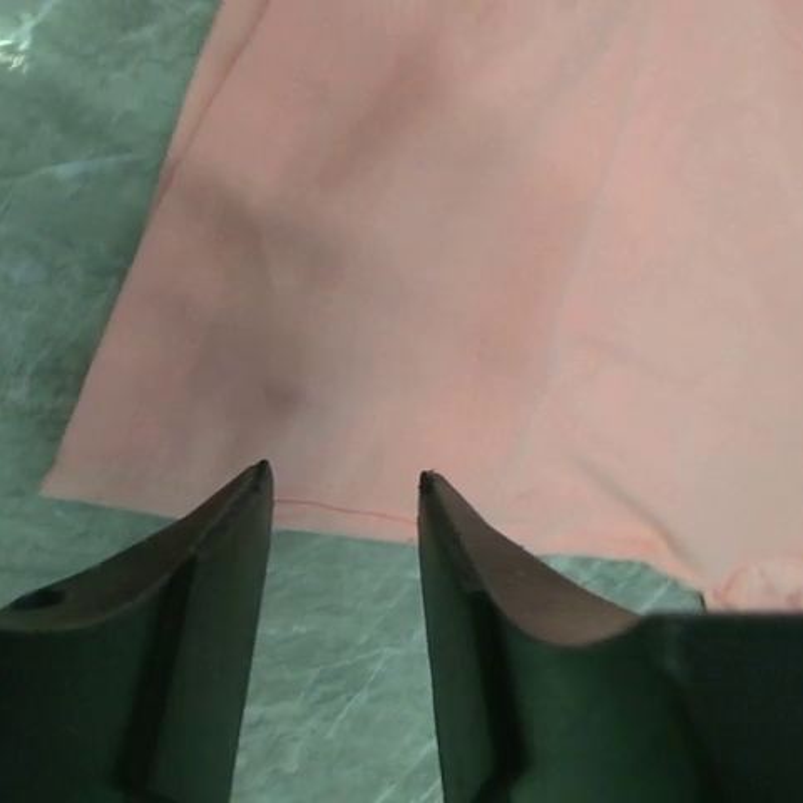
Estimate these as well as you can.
the bare marble side-to-side offset from the gripper axis ... 8.5 centimetres left.
remaining stroke from the jaw tips to the bare marble ... 7.3 centimetres.
